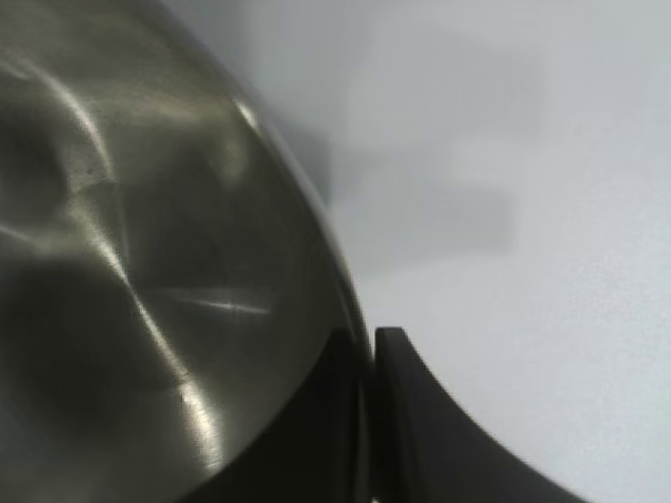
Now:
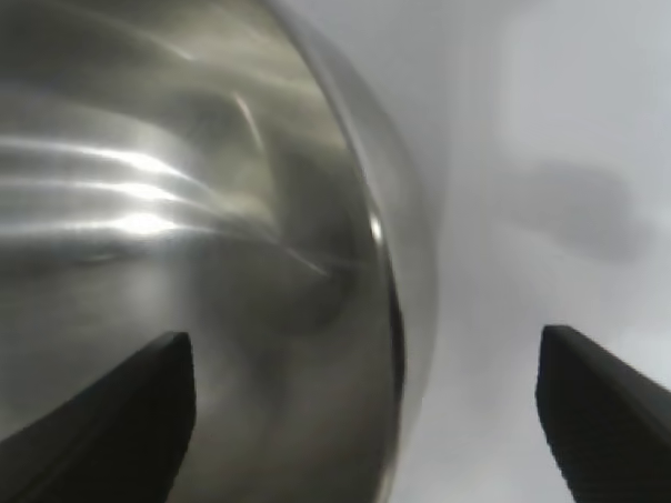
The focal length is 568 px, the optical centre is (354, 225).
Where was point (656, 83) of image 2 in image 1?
[242, 37]
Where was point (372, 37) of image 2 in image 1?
out of view
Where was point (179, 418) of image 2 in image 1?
on the gripper
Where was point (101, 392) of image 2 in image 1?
on the gripper
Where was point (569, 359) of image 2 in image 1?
on the gripper
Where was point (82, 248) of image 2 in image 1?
out of view
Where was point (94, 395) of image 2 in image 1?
on the gripper
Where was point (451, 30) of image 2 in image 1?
out of view
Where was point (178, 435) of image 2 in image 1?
on the gripper
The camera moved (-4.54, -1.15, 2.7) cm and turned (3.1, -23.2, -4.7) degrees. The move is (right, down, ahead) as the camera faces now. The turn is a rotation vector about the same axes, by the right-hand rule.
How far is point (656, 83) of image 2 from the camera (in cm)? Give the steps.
Match in image 1: (242, 37)
Lens distortion: small
Corrected for the turn = (242, 37) rotated by (-3.1, 23.2, 4.7) degrees = (490, 71)
Shift in x = 490 - 656 = -166 px
Pixels from centre = 490 - 354 = 136 px
Depth = (focal length * move right - pixels from centre * move ahead) / shift = (568 * (-4.54) - 136 * 2.7) / (-166) = (-2578.72 - 367.2) / (-166) = -2945.92 / (-166) = 17.7 cm
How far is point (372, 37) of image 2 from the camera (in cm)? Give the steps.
Match in image 1: out of view, so can't triangulate
Depth by eye ~ 22.9 cm
